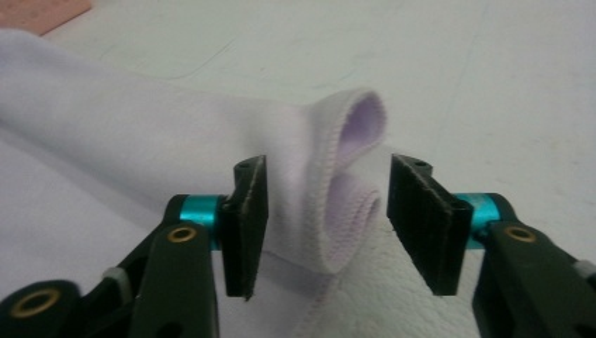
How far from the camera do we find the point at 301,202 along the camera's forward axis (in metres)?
0.102

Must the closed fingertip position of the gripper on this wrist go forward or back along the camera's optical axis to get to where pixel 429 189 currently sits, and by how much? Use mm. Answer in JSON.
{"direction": "back", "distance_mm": 34}

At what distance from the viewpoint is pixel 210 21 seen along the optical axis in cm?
33.3

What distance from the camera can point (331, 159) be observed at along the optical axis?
104 millimetres

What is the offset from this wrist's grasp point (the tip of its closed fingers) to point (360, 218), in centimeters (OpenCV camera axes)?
(1.6, 1.3, 0.8)

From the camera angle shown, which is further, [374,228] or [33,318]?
[374,228]

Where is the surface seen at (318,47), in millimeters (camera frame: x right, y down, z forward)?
(18, -103, 259)

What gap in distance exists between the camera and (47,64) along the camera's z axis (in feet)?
0.803

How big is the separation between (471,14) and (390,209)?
0.753ft

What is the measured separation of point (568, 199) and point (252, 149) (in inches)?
5.82

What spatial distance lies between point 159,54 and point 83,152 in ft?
0.485

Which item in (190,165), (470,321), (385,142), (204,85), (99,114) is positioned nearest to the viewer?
(470,321)

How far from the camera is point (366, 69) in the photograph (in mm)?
228

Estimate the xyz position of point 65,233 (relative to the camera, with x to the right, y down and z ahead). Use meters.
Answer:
(-0.136, 0.038, 0.178)

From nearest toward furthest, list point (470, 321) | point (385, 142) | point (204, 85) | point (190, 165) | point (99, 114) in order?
point (470, 321), point (190, 165), point (385, 142), point (99, 114), point (204, 85)

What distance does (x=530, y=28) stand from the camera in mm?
225

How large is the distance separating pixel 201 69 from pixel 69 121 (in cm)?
10.9

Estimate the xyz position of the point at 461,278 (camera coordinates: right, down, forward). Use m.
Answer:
(0.068, 0.045, 0.126)

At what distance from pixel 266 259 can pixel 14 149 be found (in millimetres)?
239

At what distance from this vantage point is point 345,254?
0.403ft

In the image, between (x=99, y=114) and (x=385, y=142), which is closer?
(x=385, y=142)

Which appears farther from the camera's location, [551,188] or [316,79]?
[316,79]

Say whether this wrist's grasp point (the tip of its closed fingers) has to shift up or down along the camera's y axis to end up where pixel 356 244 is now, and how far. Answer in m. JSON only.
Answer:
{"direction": "down", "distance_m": 0.024}

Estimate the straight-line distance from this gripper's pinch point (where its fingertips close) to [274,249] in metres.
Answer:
0.042

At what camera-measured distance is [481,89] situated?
0.636 ft

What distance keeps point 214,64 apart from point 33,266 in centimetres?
19.4

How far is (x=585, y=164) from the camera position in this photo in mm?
149
